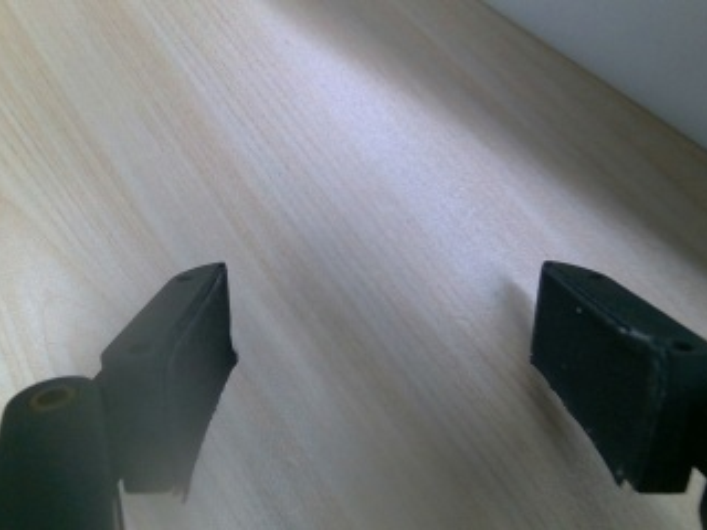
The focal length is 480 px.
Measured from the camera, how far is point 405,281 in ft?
0.391

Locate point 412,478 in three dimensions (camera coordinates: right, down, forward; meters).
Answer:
(0.014, 0.050, 0.113)

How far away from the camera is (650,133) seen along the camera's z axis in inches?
4.56

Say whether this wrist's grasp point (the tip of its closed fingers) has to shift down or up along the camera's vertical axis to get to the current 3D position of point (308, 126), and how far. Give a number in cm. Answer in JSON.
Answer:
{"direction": "up", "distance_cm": 4.3}

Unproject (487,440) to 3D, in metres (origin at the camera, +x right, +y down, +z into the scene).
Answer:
(0.031, 0.041, 0.112)

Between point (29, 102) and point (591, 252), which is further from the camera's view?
point (29, 102)

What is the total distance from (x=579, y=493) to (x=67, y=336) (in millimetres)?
135

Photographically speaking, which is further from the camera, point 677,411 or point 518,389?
point 518,389

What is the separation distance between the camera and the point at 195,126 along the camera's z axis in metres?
0.133

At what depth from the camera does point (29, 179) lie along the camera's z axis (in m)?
0.138

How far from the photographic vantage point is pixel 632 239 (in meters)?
0.113

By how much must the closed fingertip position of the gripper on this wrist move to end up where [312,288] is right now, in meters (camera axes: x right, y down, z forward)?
(-0.016, -0.001, 0.010)

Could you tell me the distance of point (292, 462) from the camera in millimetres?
118

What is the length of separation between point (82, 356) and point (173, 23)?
0.324ft

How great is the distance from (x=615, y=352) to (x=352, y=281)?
0.063 m

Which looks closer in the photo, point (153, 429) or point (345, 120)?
point (153, 429)

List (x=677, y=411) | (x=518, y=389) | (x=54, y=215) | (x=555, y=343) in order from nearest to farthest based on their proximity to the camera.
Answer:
(x=677, y=411) < (x=555, y=343) < (x=518, y=389) < (x=54, y=215)

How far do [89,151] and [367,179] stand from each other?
0.082m

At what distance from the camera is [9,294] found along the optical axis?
0.440 ft

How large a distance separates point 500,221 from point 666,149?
42mm

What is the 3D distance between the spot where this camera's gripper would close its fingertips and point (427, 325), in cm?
1.6

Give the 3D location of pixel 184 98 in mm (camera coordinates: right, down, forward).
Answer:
(-48, -47, 134)

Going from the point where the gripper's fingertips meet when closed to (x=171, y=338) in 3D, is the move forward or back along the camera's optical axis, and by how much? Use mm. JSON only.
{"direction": "back", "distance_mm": 41}

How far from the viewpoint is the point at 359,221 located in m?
0.123

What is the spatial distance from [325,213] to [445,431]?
0.061 metres

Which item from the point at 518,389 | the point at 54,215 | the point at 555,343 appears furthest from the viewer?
the point at 54,215

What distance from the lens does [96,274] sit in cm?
13.1
